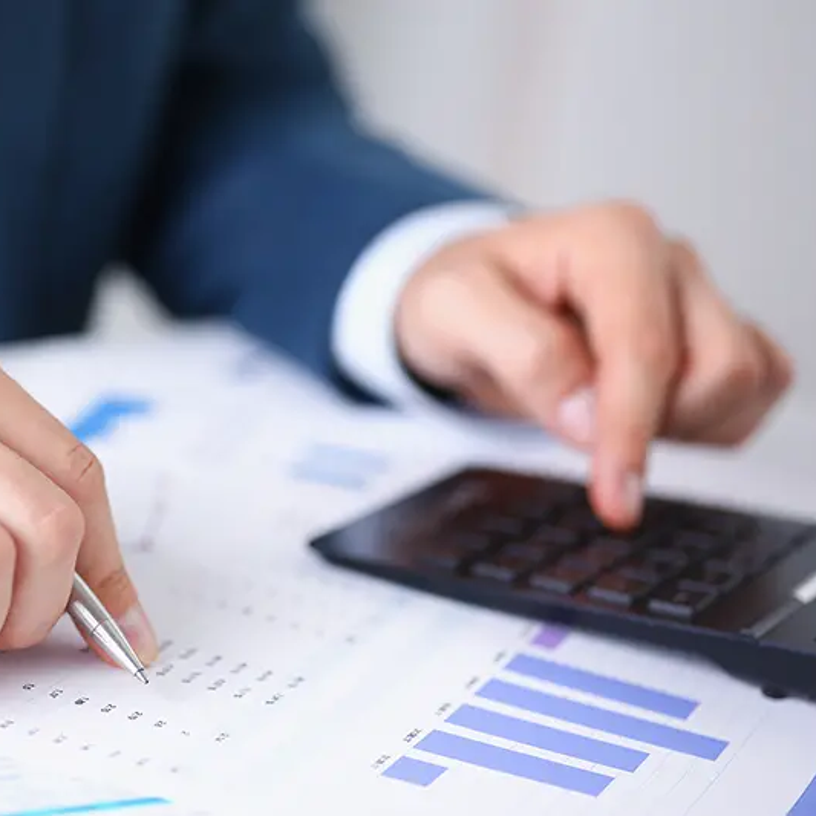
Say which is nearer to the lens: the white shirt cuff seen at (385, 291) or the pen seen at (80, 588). The pen is closer to the camera.
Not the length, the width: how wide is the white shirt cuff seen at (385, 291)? Looks like 7.2 centimetres.
